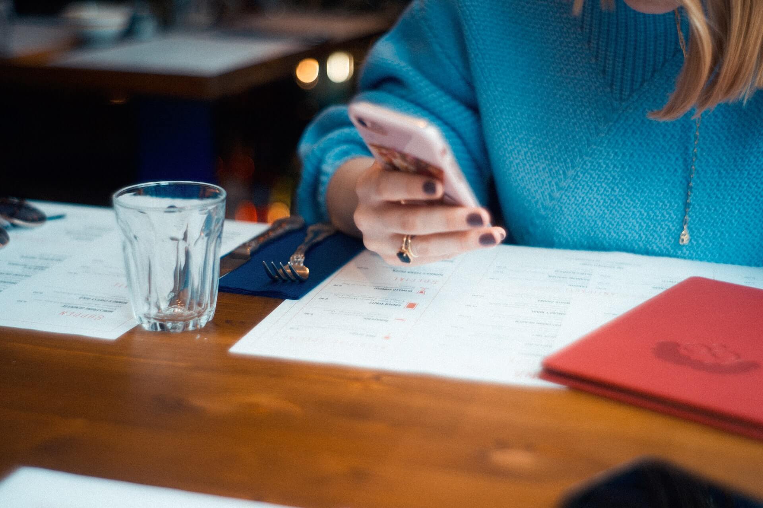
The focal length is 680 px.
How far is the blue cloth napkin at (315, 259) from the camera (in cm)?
78.1
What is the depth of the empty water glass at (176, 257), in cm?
62.8
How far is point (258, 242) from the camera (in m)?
0.83
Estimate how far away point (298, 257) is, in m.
0.74
